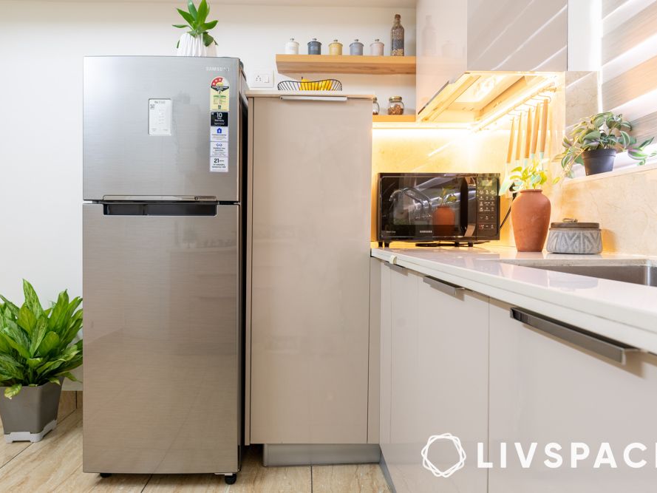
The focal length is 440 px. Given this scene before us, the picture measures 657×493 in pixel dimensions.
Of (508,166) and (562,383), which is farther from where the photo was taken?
(508,166)

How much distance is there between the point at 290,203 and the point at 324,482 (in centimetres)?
111

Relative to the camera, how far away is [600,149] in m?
1.47

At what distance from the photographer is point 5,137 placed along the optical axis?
229 cm

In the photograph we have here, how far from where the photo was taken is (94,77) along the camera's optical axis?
1.62 meters

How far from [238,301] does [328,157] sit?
0.68 metres

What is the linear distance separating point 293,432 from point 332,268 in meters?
0.70

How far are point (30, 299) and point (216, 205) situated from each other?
1.14m

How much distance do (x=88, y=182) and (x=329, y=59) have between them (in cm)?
132

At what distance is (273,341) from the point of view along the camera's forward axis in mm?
1779

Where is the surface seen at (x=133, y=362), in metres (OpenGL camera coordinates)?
(-0.75, -0.45, -1.65)

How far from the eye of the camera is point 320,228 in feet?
5.88

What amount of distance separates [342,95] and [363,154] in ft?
0.82

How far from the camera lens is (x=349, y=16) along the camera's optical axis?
7.79 feet

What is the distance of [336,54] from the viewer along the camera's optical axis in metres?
2.27

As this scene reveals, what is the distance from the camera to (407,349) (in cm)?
137

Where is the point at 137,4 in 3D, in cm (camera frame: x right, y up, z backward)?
(-103, 130, -232)

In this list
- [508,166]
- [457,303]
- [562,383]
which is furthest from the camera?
[508,166]

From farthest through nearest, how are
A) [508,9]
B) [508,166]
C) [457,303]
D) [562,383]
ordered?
[508,166], [508,9], [457,303], [562,383]

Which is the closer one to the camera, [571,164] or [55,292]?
[571,164]

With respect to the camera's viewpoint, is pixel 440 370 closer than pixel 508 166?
Yes

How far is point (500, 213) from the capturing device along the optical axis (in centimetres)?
209

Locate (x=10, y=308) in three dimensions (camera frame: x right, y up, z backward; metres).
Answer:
(-1.51, -0.30, -2.03)
